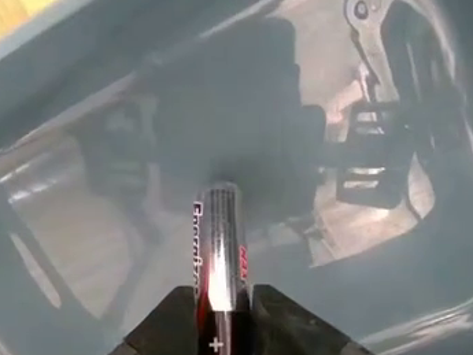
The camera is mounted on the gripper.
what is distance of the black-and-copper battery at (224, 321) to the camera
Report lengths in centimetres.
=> 9.4 centimeters.
